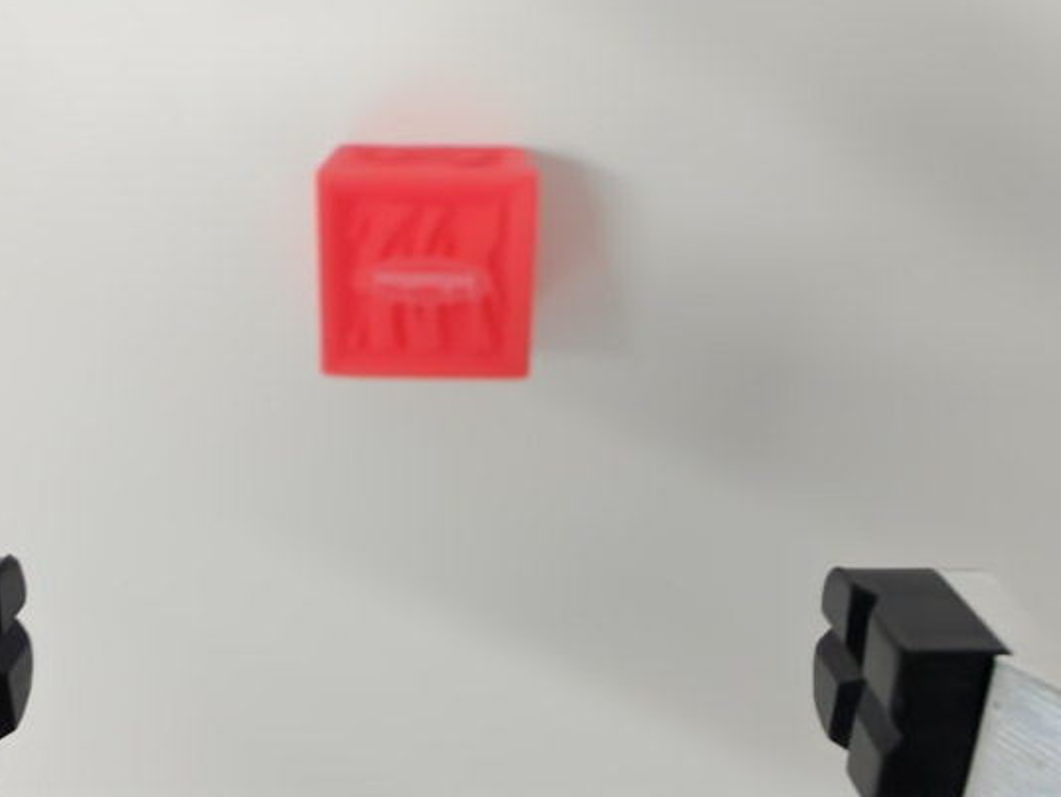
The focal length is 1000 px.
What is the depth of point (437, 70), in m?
0.282
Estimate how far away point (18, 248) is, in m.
0.295
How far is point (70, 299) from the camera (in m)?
0.300
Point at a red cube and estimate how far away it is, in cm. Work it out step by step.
Position in the image: (425, 228)
Opposite edges: (321, 259), (533, 262)
Apparent size = sqrt((533 - 321)^2 + (262 - 259)^2) = 212 px
Physical size: about 5.2 cm
Distance from the camera = focal length * physical size / apparent size = 1000 * 5.2 / 212 = 24.5 cm
